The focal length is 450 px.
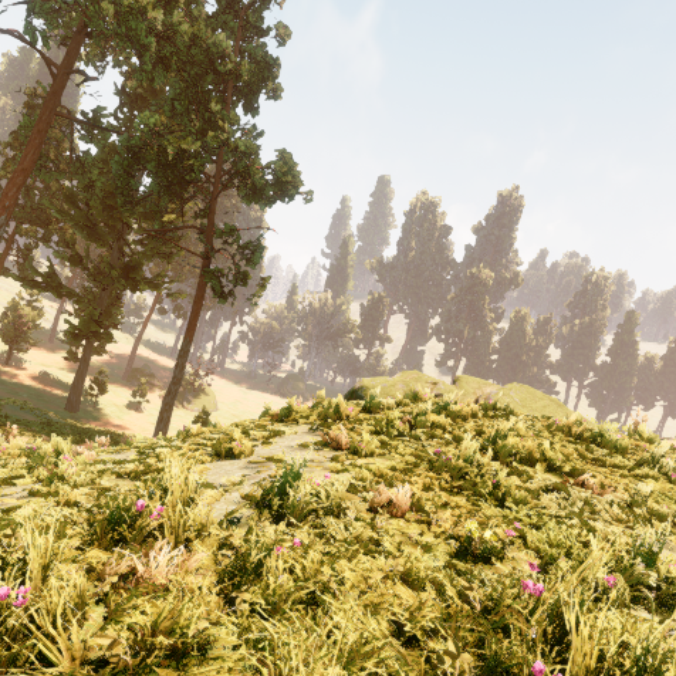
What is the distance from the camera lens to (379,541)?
2.92 meters

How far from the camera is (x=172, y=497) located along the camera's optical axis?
271cm

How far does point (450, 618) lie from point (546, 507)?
2824 millimetres

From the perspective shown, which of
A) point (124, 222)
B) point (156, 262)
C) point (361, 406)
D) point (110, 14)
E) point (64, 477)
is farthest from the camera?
point (156, 262)

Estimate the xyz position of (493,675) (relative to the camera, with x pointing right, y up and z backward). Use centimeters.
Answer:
(55, -119, -153)

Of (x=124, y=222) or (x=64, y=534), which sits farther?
(x=124, y=222)

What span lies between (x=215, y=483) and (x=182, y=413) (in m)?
53.6

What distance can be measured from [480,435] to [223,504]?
15.1 ft

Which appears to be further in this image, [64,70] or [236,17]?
[236,17]

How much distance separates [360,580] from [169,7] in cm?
3213

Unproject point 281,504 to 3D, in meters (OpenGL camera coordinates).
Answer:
(-0.44, -1.31, -3.46)

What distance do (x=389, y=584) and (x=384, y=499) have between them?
1421mm

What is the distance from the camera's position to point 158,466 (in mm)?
5130

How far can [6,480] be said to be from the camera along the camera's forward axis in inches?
211

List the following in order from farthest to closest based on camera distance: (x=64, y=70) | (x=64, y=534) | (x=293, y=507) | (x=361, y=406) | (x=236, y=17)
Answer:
(x=236, y=17) > (x=64, y=70) > (x=361, y=406) > (x=293, y=507) > (x=64, y=534)

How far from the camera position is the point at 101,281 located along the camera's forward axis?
3638cm

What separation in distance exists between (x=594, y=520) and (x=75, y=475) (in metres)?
5.33

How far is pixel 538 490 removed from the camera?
4.85m

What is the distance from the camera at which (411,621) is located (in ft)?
5.97

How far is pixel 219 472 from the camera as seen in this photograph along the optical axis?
5.15 m

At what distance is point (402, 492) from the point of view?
12.4 ft

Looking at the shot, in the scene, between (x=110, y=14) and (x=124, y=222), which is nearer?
(x=110, y=14)

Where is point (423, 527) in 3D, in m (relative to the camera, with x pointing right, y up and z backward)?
(0.64, -1.43, -3.32)
